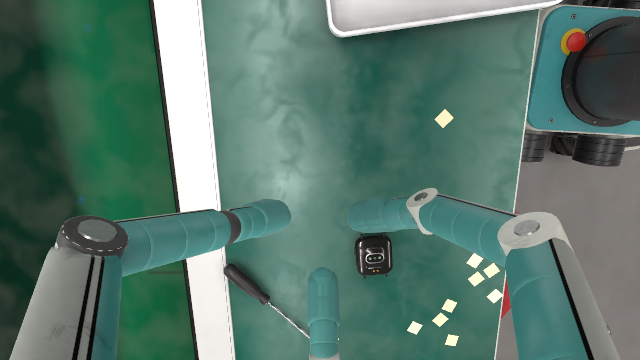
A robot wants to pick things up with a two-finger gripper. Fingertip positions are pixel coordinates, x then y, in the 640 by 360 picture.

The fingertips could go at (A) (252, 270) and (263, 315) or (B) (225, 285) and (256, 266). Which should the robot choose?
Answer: B

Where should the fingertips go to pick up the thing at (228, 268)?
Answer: [[230, 294], [263, 268]]

